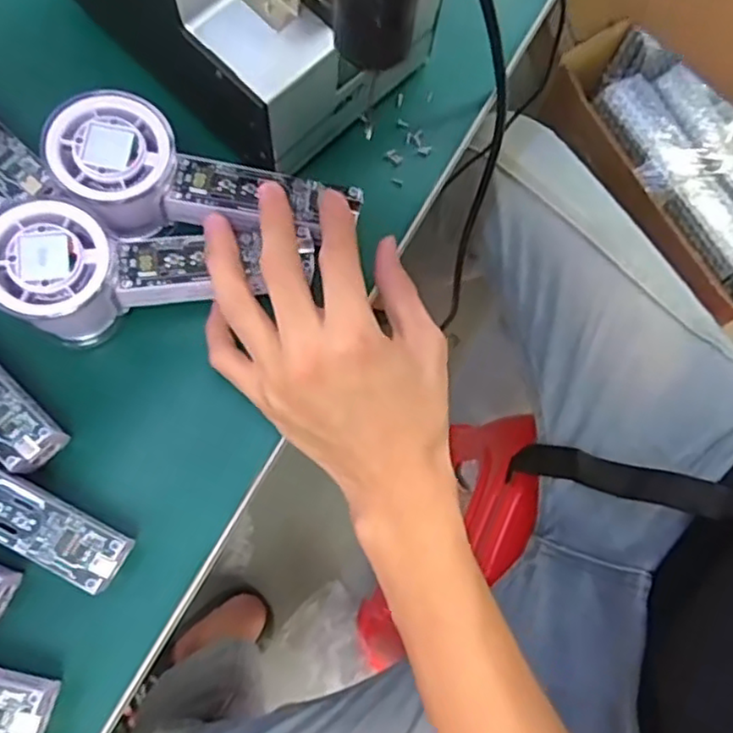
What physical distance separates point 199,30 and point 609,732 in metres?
0.457

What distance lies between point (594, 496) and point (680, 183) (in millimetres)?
454

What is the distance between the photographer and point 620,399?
0.528 m

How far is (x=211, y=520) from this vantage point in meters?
0.353

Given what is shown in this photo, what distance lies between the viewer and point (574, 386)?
540 mm

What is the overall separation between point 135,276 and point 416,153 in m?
0.171

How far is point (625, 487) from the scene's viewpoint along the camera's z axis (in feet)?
1.549

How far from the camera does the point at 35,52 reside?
396mm

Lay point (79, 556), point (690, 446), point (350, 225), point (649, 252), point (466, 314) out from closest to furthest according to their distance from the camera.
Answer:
point (79, 556) → point (350, 225) → point (690, 446) → point (649, 252) → point (466, 314)

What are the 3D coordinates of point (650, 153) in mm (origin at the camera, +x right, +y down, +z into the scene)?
(332, -249, 790)

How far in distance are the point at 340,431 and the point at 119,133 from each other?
6.79 inches

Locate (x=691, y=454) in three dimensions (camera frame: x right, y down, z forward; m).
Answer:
(0.240, 0.065, 0.498)

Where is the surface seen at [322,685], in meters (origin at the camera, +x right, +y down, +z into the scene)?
(-0.065, 0.469, 0.994)

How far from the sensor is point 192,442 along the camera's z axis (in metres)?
0.363

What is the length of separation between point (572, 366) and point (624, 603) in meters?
0.185

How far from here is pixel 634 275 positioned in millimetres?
555

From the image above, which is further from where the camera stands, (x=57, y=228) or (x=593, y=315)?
(x=593, y=315)

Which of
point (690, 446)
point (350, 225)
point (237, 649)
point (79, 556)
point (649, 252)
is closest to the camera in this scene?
point (79, 556)

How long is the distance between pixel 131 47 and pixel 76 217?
0.435ft

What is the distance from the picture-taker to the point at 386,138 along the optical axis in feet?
1.257

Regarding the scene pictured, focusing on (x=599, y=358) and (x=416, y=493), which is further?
(x=599, y=358)

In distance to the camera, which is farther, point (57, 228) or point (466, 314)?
point (466, 314)

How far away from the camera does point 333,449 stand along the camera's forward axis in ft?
1.037
